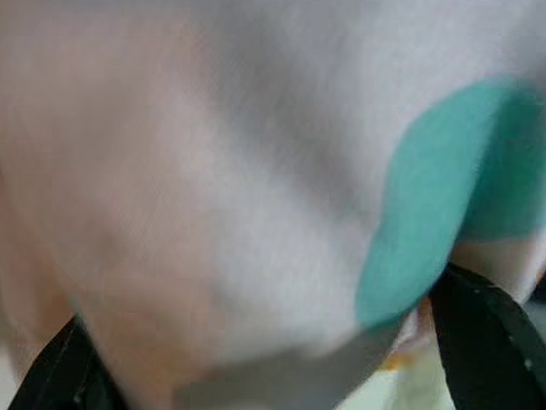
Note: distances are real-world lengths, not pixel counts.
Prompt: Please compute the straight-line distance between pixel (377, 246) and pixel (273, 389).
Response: Taking depth into account, pixel (377, 246) and pixel (273, 389) are 0.032 m apart.

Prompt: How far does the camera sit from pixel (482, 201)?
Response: In this image, the depth of pixel (482, 201) is roughly 0.084 m.

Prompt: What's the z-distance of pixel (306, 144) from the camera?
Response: Pixel (306, 144) sits 0.061 m from the camera.

